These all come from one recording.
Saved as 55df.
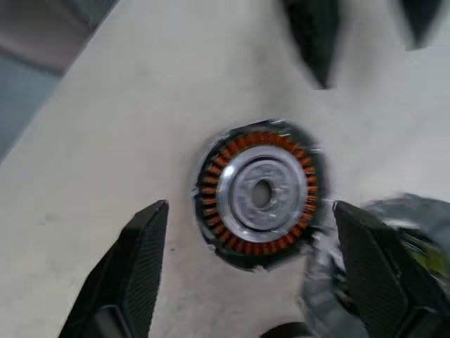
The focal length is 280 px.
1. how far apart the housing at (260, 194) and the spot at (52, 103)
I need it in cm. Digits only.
13
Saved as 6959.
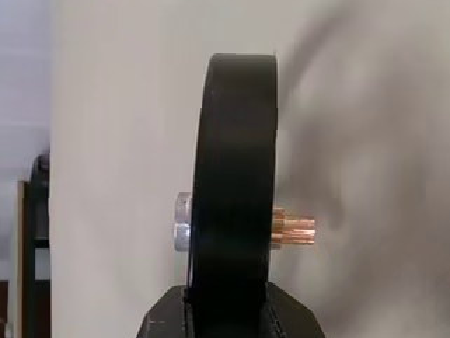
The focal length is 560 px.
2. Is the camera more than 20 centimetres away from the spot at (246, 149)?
no
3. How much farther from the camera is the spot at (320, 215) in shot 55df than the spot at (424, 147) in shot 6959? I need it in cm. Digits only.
6
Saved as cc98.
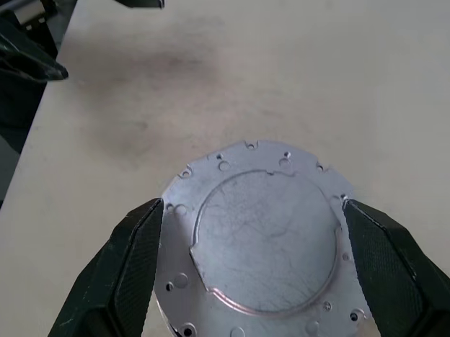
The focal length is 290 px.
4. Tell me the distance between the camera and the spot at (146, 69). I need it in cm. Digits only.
23
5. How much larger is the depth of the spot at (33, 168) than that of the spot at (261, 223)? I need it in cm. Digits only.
9
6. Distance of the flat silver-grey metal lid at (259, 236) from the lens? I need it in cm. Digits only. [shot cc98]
10
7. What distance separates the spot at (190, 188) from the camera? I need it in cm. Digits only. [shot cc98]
11
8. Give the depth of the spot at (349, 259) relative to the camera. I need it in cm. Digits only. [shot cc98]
10
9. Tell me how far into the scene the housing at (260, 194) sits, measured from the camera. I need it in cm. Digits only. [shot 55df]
18
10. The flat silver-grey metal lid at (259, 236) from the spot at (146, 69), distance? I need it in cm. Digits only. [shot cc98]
18
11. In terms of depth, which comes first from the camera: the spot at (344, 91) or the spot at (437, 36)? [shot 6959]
spot at (437, 36)
